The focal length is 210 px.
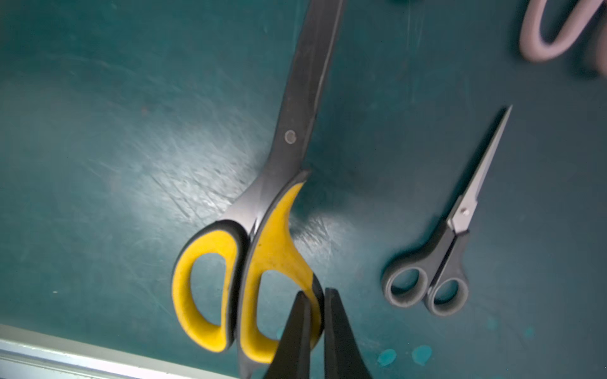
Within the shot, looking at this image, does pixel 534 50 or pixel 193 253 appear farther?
pixel 534 50

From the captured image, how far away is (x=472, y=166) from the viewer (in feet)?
0.444

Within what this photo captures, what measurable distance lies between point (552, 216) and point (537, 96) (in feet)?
0.257

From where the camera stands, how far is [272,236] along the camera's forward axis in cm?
8.3

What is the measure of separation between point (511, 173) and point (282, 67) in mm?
157

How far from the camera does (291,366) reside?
6.0 cm

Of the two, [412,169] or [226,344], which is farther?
[412,169]

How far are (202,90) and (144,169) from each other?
5.7 centimetres

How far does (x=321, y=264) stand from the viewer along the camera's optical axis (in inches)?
5.85

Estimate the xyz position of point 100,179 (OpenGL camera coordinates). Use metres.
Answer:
(-0.125, 0.005, -0.130)

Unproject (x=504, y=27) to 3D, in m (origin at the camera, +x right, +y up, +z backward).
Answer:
(0.111, 0.083, -0.117)

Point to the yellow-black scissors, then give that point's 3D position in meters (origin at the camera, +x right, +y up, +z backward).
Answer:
(272, 236), at (-0.012, -0.018, -0.083)

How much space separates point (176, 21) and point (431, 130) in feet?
0.504

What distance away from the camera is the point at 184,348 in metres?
0.163

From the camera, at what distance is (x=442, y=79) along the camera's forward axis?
12.3cm

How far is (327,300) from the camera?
82mm

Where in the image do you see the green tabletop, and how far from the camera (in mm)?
(114, 147), 126 mm

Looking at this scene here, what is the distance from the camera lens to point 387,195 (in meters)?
0.138
